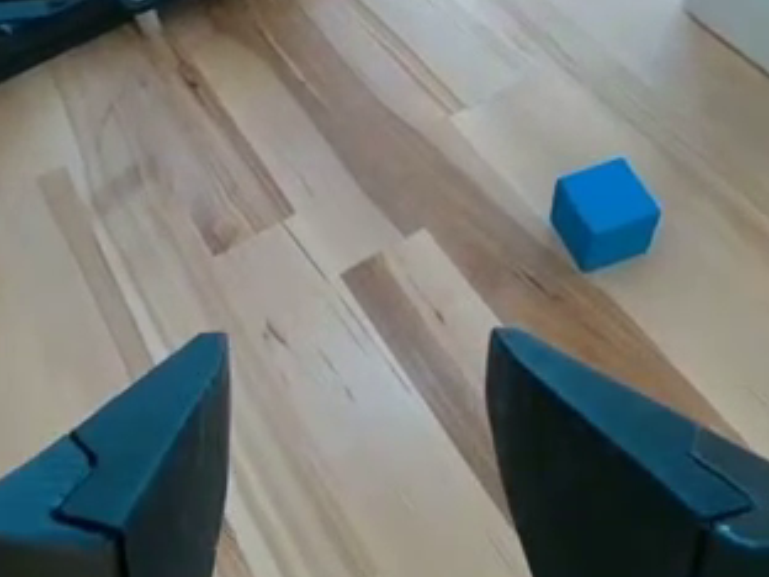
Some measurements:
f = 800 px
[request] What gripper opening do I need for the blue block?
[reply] approx. 0.039 m
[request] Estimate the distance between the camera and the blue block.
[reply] approx. 0.315 m
